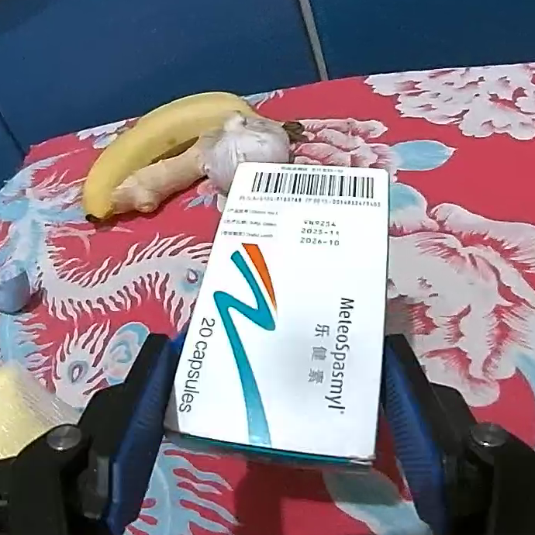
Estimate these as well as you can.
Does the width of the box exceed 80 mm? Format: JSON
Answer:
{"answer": false}
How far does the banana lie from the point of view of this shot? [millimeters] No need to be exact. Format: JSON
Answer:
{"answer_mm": 337}
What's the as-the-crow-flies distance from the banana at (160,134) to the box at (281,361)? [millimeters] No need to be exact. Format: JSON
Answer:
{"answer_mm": 263}
